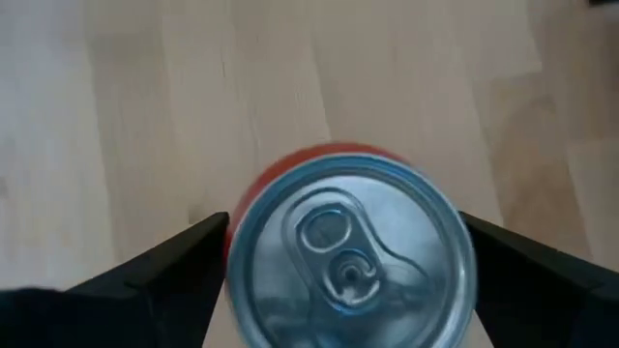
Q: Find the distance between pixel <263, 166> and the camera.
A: 7.3 inches.
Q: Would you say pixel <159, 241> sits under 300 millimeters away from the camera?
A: Yep.
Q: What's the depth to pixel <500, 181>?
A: 7.1 inches.
